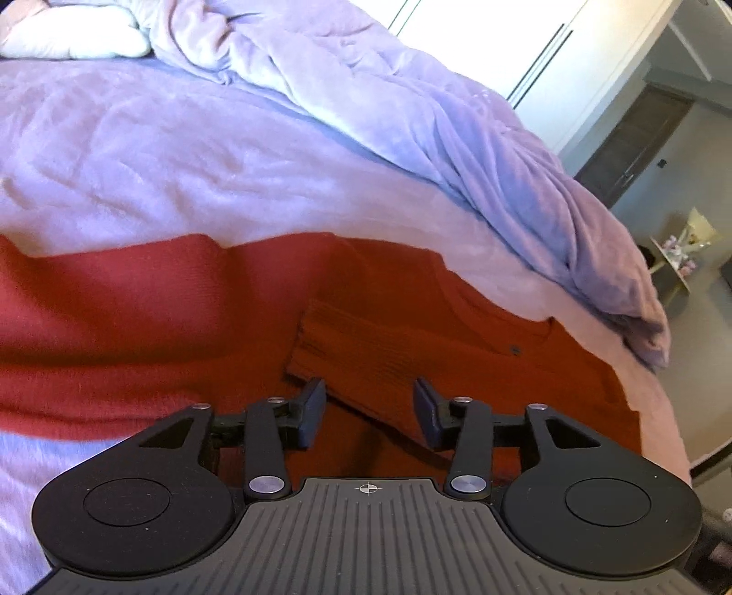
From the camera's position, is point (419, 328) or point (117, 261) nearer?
point (117, 261)

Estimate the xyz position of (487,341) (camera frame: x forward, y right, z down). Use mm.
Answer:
(298, 107, 33)

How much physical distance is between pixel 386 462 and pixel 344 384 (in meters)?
0.051

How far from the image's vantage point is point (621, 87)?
54.86 inches

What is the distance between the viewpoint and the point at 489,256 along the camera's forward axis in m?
0.446

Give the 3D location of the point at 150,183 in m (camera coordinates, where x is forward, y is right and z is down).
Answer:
(0.228, -0.181, -0.100)

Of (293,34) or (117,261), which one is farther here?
(293,34)

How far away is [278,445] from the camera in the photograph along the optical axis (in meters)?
0.076

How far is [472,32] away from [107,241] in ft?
6.958

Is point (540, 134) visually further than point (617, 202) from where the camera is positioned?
No

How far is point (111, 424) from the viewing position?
115mm

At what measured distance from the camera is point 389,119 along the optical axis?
0.465m

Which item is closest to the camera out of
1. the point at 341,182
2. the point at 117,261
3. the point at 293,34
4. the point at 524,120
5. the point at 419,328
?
the point at 117,261

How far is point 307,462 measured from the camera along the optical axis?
0.154m

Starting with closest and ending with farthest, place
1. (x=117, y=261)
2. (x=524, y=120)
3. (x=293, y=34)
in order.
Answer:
1. (x=117, y=261)
2. (x=293, y=34)
3. (x=524, y=120)

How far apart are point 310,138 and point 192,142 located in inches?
7.22

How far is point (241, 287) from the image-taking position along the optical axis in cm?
21.0

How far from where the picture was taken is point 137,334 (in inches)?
5.87

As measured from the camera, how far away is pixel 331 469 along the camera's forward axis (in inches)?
6.18

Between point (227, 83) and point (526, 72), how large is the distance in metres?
1.894

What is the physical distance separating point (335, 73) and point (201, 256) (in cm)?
41.2

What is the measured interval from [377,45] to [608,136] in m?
3.240

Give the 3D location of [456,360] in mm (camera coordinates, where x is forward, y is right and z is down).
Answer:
(249, 65, 42)
